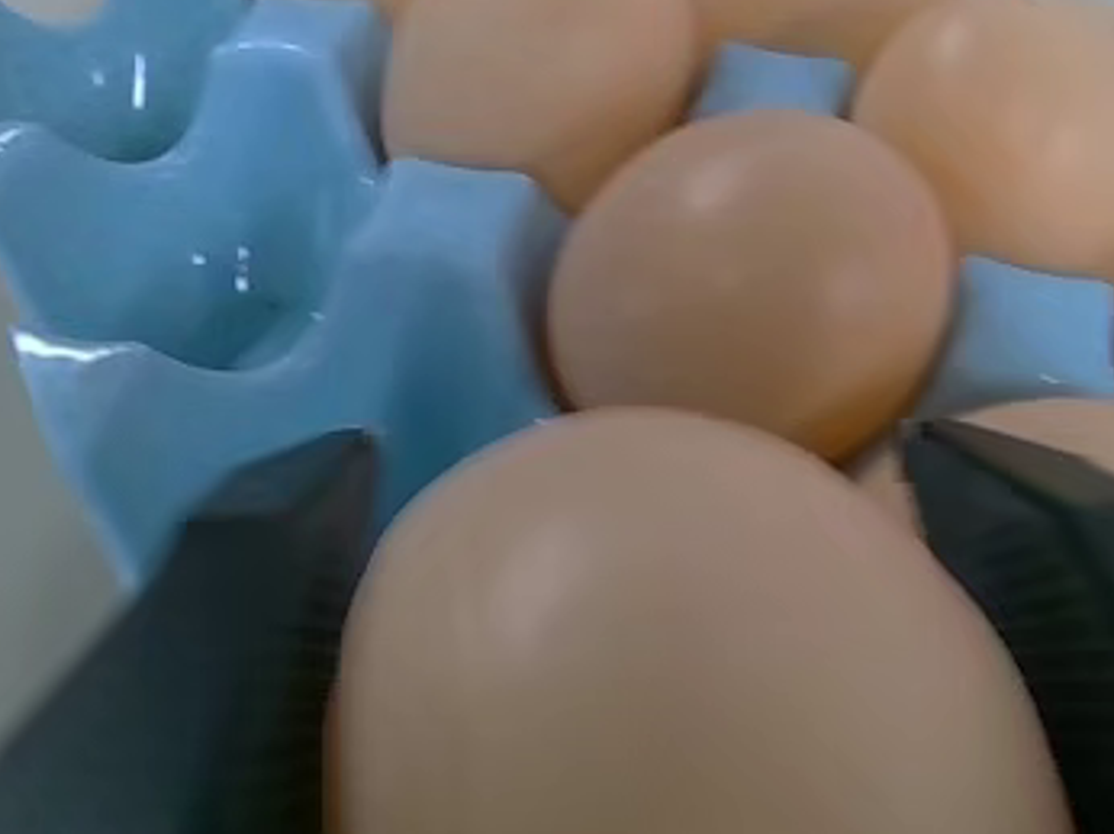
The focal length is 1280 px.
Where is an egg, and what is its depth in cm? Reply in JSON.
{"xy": [697, 787], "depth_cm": 6.4}
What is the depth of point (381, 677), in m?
0.073
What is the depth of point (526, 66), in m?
0.146
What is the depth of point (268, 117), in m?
0.165
